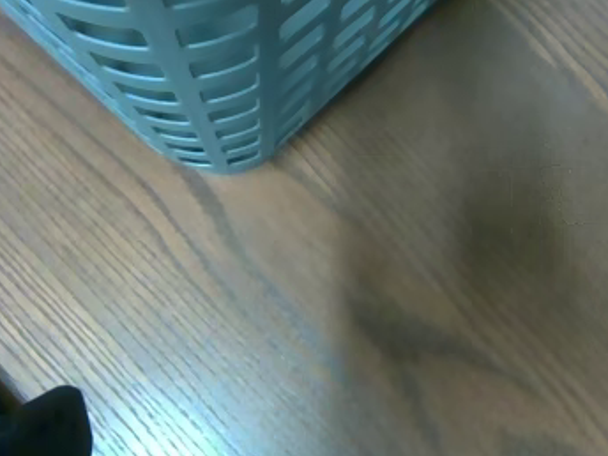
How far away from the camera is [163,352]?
33.1 cm

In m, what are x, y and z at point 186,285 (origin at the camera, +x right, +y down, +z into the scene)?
(-0.067, 0.033, 0.341)

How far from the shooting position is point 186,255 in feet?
1.133

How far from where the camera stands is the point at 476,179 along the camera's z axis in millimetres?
359

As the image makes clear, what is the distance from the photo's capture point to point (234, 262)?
344 mm

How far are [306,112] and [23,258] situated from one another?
7.15 inches

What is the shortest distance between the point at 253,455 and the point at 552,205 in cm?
23.5

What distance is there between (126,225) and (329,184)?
4.83 inches

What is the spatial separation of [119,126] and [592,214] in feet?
0.997

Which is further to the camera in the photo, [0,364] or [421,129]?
[421,129]

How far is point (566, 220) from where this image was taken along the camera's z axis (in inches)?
13.87

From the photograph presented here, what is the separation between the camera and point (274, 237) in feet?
1.142

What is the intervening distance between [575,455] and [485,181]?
17.1 centimetres

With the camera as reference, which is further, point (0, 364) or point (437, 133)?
point (437, 133)

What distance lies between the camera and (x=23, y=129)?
363mm

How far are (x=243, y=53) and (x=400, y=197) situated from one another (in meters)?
0.177

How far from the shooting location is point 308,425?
32.1 centimetres

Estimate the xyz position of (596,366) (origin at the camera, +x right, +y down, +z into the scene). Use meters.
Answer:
(0.176, 0.084, 0.329)

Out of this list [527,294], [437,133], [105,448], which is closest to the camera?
[105,448]

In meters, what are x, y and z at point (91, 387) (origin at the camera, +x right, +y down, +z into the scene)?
(-0.115, 0.087, 0.326)

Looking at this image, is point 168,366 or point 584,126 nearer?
point 168,366

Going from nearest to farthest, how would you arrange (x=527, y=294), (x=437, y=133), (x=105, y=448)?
(x=105, y=448)
(x=527, y=294)
(x=437, y=133)

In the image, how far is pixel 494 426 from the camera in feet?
1.052
